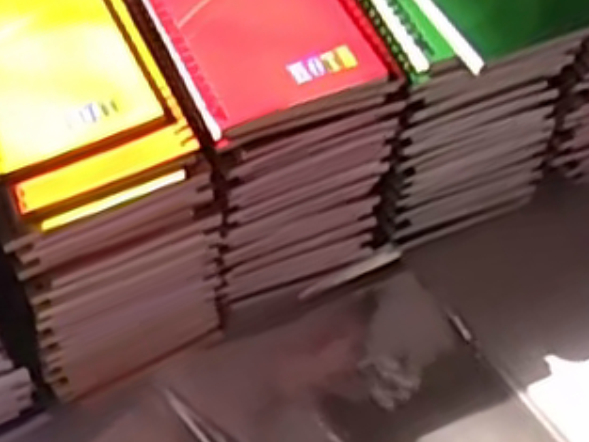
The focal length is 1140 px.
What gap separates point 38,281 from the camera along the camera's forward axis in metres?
0.490

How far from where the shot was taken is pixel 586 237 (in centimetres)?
63.2

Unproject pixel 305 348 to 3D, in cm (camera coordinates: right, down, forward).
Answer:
(0.6, 6.6, 59.3)

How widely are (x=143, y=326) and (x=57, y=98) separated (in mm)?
128

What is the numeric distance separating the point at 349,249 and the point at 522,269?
95 mm

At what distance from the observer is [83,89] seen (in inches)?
19.27

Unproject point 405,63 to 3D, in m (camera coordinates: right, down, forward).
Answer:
(0.050, -0.071, 0.517)

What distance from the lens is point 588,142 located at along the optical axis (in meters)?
0.626

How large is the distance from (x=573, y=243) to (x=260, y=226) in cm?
18.4

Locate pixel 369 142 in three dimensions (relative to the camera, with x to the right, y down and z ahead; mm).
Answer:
(35, -37, 537)

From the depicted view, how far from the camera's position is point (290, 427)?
1.817ft

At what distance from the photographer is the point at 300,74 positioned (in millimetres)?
502

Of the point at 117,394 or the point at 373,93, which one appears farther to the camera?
the point at 117,394

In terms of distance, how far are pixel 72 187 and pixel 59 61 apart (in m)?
0.064

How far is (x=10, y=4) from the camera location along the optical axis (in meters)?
0.519

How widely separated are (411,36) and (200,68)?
97 millimetres

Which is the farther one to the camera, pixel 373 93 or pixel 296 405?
pixel 296 405

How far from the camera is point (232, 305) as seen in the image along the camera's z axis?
0.585 m

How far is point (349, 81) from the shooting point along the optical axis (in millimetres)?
504

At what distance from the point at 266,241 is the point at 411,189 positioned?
0.262 ft
